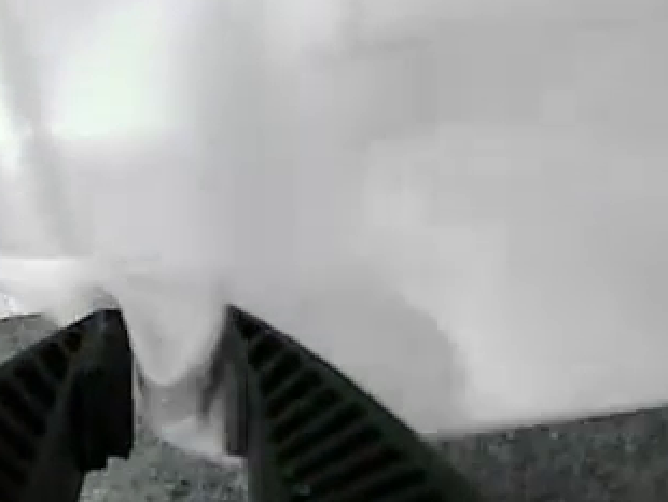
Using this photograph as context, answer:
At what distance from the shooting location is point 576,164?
0.528 ft

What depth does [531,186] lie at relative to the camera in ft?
0.527

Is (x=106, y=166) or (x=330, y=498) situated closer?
(x=330, y=498)

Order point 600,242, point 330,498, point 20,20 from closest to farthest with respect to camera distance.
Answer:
point 330,498
point 20,20
point 600,242

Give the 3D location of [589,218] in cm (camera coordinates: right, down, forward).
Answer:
(3.9, -0.5, 16.2)

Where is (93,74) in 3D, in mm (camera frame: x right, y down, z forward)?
(-36, -27, 145)

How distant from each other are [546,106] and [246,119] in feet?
0.152

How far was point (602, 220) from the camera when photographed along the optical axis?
16.3 centimetres

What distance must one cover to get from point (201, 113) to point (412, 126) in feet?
0.108

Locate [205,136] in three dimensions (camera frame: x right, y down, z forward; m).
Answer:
(-0.020, -0.018, 0.150)

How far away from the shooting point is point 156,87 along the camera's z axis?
0.146 meters

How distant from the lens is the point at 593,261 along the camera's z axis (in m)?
0.164

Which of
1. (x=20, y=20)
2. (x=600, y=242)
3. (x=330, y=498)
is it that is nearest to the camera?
(x=330, y=498)

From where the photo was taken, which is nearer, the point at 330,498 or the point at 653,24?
the point at 330,498

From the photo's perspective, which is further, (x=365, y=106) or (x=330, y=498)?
(x=365, y=106)

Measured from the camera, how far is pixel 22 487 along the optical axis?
0.095 metres

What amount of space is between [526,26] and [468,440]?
0.076m

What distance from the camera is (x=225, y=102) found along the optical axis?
149mm

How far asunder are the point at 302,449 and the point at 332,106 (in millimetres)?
65

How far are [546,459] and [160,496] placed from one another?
71 mm

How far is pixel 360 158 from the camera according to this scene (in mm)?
156

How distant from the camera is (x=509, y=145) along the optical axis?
0.159 meters
